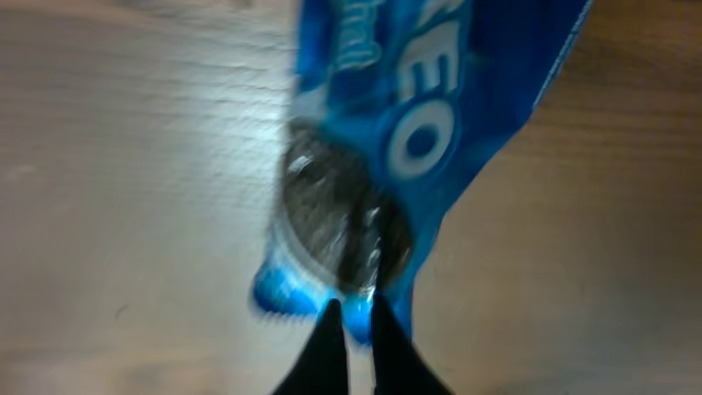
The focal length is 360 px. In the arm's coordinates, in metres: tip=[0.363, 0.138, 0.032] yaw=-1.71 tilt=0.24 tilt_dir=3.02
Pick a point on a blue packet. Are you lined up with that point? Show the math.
Blue packet: at (425, 72)
Spot straight below the gripper: (347, 291)
Error right in the image ~ 0.020 m
Error up in the image ~ 0.055 m
Image right, in the arm's axes = (cos(yaw), sin(yaw)) = (cos(-1.71), sin(-1.71)) = (-0.139, -0.990)
Image up, in the arm's axes = (-sin(yaw), cos(yaw)) = (0.990, -0.139)
Move = error right * image right + error up * image up = 0.020 * (-0.139, -0.990) + 0.055 * (0.990, -0.139) = (0.052, -0.027) m
New position = tip + move = (0.363, 0.138) + (0.052, -0.027) = (0.415, 0.111) m
Length of the move = sqrt(0.052**2 + (-0.027)**2) = 0.059 m
Lined up (within 0.02 m)? 0.059 >= 0.02, so no
